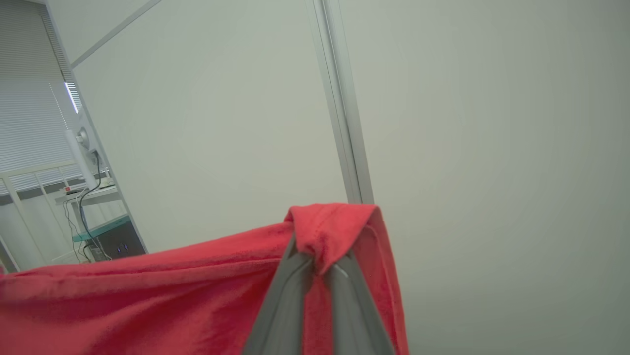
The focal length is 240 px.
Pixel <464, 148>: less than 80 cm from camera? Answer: yes
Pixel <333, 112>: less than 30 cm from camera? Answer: no
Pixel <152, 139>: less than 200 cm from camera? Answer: yes
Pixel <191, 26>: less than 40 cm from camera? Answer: no
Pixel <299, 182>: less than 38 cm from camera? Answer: no
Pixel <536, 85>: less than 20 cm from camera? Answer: no
